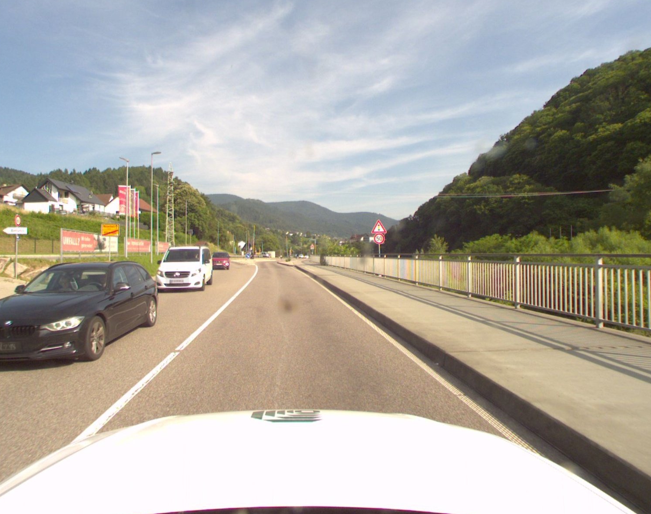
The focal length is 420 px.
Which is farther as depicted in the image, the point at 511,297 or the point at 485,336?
the point at 511,297

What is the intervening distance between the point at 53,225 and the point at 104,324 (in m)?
69.7

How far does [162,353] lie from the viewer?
6.17 meters

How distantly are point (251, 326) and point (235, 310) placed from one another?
2.46 metres

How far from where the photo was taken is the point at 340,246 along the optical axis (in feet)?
156

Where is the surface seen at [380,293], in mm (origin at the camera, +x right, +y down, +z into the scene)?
(1582, 1117, 13191)

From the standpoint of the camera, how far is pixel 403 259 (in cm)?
1841

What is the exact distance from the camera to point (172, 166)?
203ft

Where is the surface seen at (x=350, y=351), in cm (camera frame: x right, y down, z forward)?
(33, 142, 650)

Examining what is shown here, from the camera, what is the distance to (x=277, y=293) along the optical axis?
1558 cm

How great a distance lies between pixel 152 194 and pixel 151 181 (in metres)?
0.90

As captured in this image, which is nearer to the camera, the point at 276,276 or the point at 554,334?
the point at 554,334

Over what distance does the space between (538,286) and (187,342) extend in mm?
7004

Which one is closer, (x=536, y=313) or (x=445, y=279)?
(x=536, y=313)

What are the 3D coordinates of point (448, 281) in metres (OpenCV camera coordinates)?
(3.74, 0.76, 13.69)

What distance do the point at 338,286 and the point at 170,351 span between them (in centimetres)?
1018

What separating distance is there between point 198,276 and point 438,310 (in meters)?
10.5

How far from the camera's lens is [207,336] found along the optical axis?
757 cm

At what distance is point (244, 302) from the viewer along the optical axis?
41.7ft

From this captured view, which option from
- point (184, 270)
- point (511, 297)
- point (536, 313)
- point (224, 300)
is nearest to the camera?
point (536, 313)

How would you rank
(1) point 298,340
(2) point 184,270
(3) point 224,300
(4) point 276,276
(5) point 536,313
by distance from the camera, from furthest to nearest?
(4) point 276,276 > (2) point 184,270 > (3) point 224,300 > (5) point 536,313 > (1) point 298,340

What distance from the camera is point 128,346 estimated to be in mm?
6655

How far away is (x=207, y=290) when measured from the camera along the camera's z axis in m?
16.4
